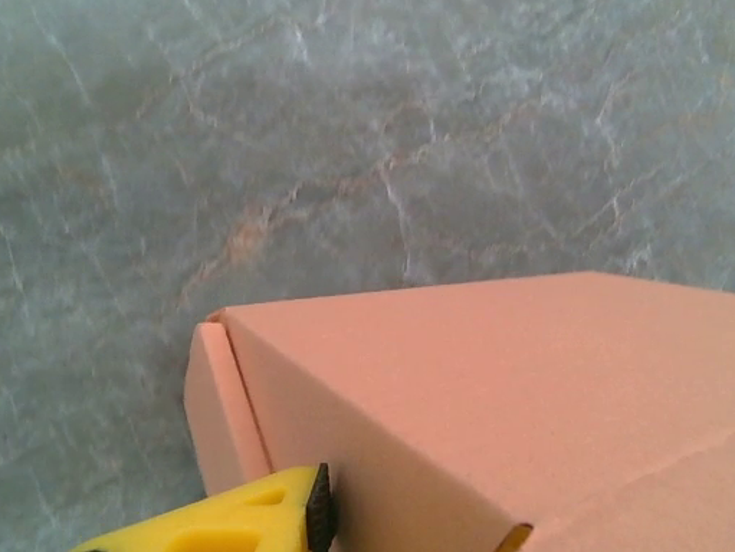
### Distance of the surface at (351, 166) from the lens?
Around 20.9 cm.

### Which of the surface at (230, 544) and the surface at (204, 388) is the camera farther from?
The surface at (204, 388).

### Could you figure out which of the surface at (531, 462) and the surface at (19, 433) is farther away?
The surface at (19, 433).

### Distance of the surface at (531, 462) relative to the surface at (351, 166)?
Around 15.7 cm.

